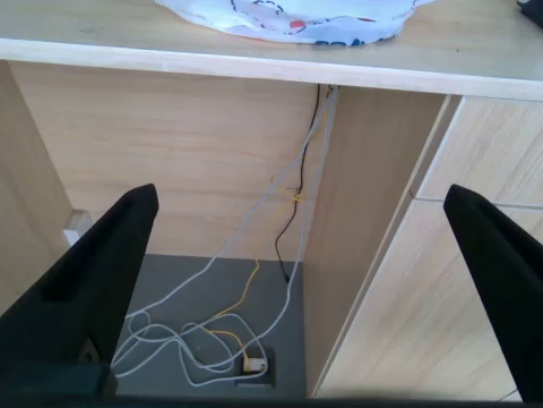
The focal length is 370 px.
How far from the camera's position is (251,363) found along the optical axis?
1.104 m

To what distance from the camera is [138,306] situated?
3.980 ft

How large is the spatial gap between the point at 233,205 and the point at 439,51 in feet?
2.905

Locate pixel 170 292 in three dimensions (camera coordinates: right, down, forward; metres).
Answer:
(-0.331, 0.294, 1.243)

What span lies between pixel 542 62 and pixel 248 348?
3.362 ft

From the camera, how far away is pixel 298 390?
42.18 inches

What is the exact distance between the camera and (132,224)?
0.368 ft

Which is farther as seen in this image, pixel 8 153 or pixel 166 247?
pixel 166 247

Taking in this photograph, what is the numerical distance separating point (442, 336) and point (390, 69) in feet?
1.766

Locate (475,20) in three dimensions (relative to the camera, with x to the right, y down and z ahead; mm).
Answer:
(207, -185, 382)

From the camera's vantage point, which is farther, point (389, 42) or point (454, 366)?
point (454, 366)

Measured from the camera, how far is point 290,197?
1.114 m

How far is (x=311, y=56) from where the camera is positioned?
0.863 ft

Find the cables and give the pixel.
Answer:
[221, 329]

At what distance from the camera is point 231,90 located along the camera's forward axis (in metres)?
0.890

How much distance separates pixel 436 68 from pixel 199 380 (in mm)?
1045

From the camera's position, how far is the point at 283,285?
1265mm

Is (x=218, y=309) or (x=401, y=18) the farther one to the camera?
(x=218, y=309)
